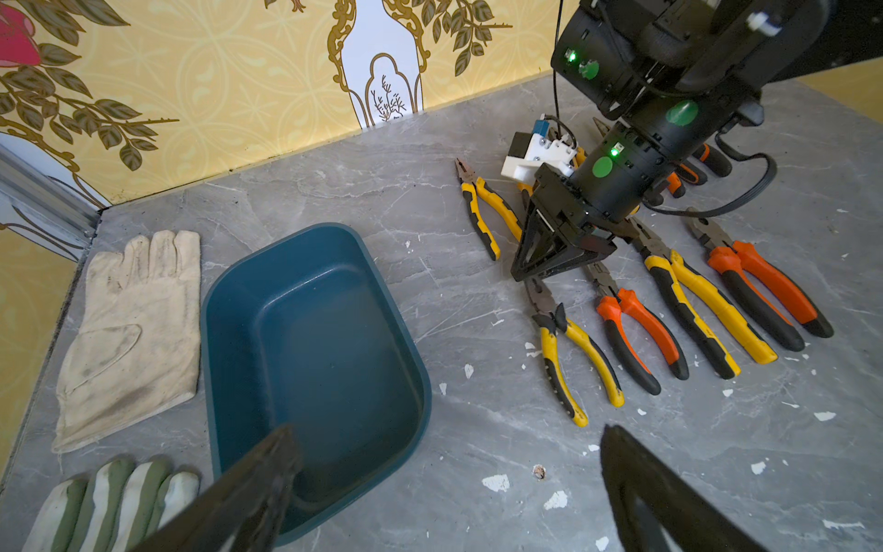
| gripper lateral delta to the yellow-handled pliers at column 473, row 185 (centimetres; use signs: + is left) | -4.1 |
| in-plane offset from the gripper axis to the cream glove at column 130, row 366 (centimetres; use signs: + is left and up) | [34.7, -15.8] |
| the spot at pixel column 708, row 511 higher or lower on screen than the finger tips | lower |
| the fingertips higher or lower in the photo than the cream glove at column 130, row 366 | lower |
